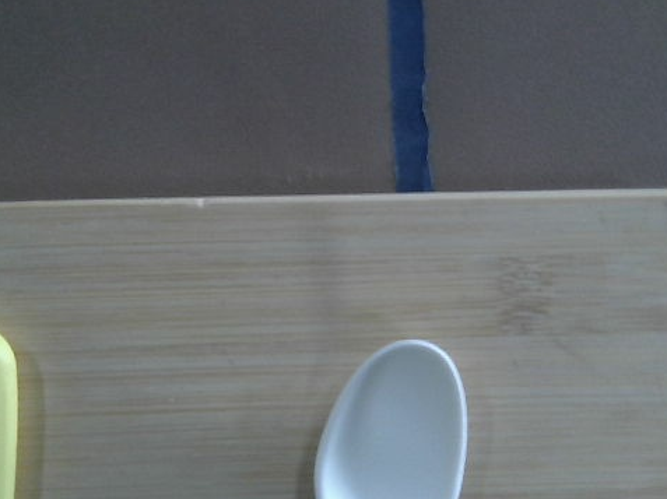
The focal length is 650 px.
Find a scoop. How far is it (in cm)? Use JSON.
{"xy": [395, 438], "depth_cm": 15.2}
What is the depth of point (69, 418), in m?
0.15
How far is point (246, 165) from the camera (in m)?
0.17
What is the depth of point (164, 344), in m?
0.15
